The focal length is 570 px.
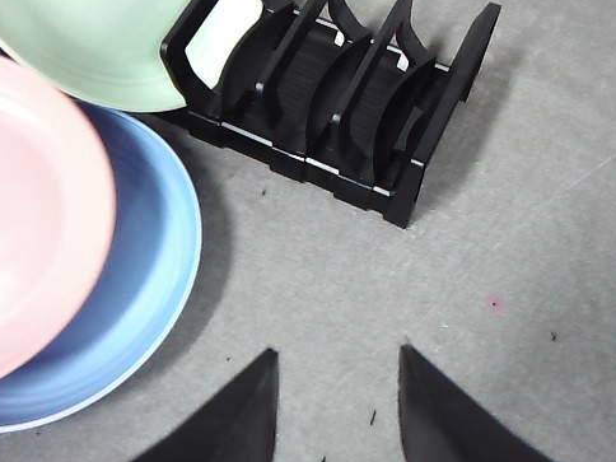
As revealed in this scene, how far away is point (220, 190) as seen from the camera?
37.5 cm

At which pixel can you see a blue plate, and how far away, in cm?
(149,256), 35.2 cm

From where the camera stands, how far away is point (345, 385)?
324 millimetres

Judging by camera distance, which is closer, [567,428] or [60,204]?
[567,428]

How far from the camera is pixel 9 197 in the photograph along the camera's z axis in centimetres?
36.7

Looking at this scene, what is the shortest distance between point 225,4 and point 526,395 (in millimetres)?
309

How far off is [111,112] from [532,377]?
0.295m

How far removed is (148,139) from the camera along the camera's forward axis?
359 mm

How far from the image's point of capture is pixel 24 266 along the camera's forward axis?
351mm

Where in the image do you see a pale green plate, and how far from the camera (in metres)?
(73,1), 0.348 metres

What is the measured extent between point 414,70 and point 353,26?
5.2 centimetres

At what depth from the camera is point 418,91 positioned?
372 millimetres

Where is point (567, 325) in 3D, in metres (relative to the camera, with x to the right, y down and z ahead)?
(0.152, 0.055, 0.331)

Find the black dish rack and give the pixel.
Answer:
[339,92]

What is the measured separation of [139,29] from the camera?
36.7cm

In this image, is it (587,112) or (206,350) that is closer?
(206,350)

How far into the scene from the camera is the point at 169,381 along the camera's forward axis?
1.081 feet

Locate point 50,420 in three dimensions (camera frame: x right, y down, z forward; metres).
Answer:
(-0.130, 0.096, 0.298)

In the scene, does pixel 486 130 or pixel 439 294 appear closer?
pixel 439 294

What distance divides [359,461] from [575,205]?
0.207m
